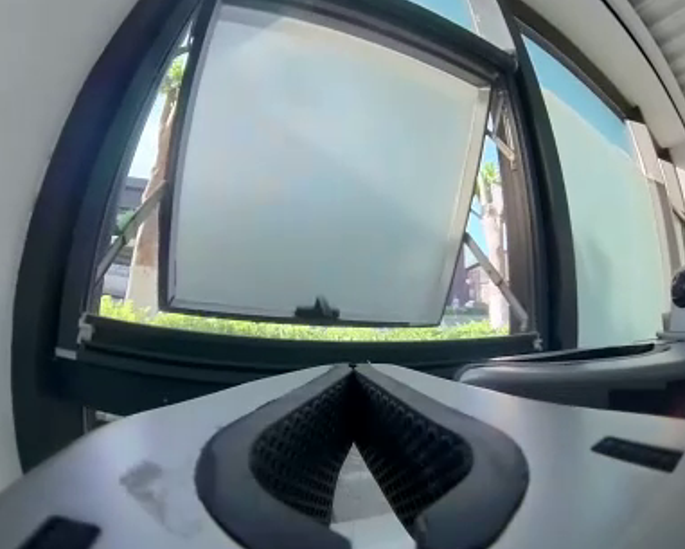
Input: What's the camera depth reading for the sash seen at <317, 179>? Report lengths in metres.
Output: The sash seen at <317, 179> sits about 0.641m away.
Input: Compared with the point at <288, 121>, is the point at <169, 146> farther from the camera? (Y/N)
Output: N
Input: Checking: how far is the point at <435, 198> from my camera right now? Report lengths in metres.
Output: About 0.746m from the camera.
Input: Where along the depth axis is the point at <166, 377>, counting from the camera? Report lengths in metres.
Output: The point at <166, 377> sits about 0.304m away.
Input: Depth ordering question: the point at <137, 386> in front of the point at <376, 279> relative to the camera? (Y/N)
Output: Y
